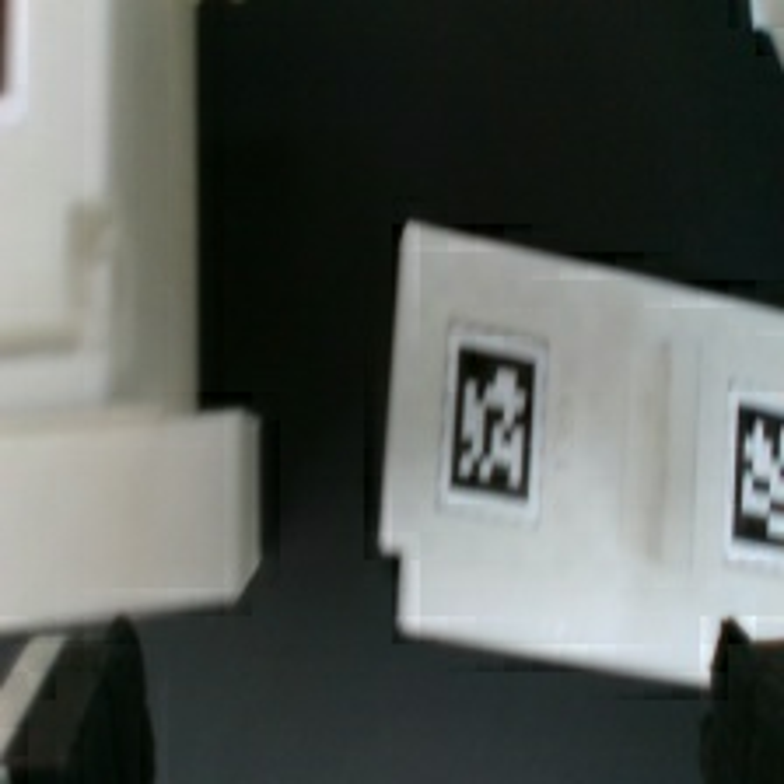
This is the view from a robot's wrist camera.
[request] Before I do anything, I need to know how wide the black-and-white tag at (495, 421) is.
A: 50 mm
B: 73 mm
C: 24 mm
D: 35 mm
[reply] C
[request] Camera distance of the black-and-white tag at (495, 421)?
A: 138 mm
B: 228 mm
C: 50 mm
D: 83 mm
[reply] A
